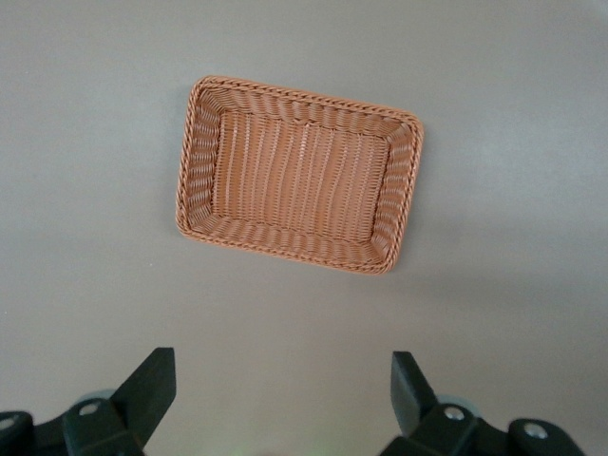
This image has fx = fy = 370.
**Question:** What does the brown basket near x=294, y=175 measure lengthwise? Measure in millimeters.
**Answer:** Around 345 millimeters, longest side.

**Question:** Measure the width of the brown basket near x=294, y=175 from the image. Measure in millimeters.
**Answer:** About 244 millimeters across.

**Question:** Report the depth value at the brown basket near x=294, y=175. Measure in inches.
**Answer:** Close to 23.7 inches.

